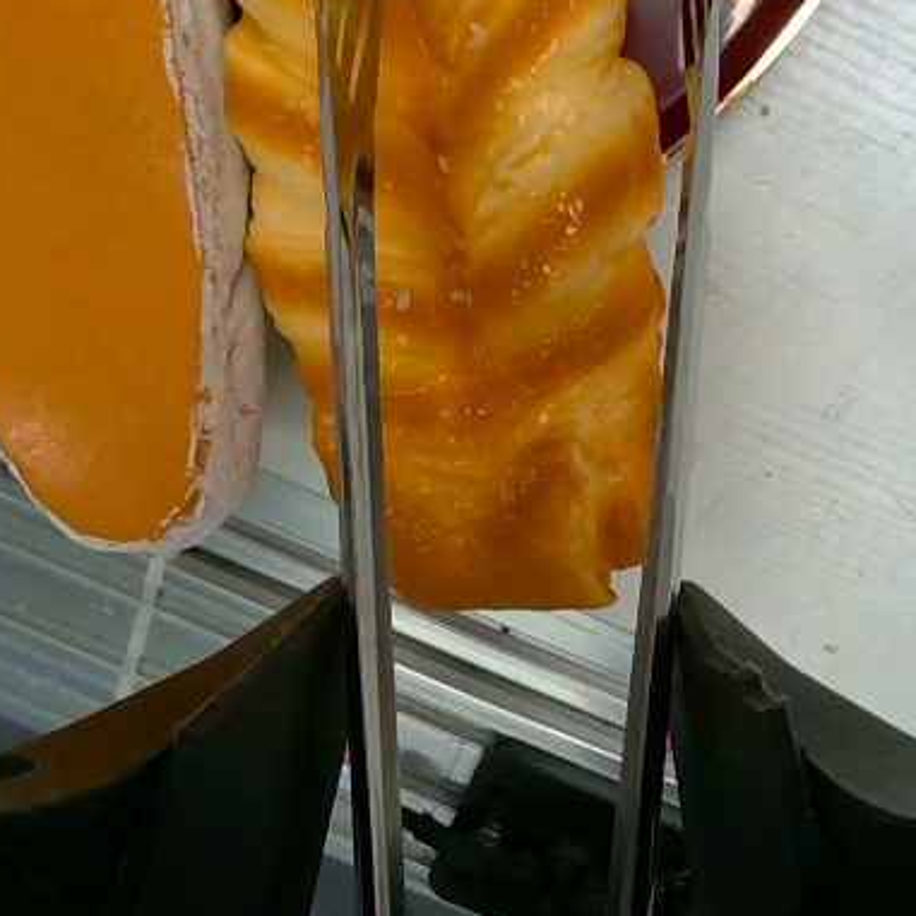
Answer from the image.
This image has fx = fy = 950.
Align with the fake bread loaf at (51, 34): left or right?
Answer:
Left, that's it.
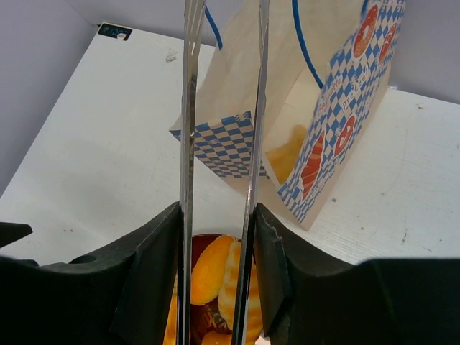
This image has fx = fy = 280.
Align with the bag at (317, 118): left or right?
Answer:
Right, that's it.
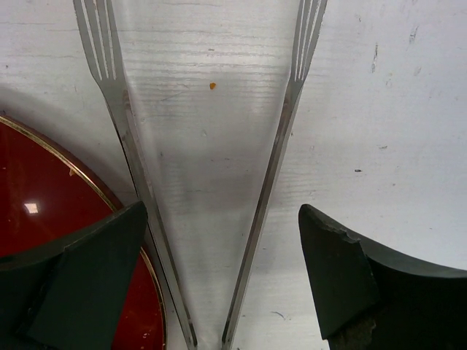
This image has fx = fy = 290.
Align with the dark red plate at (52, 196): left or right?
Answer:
Left, that's it.
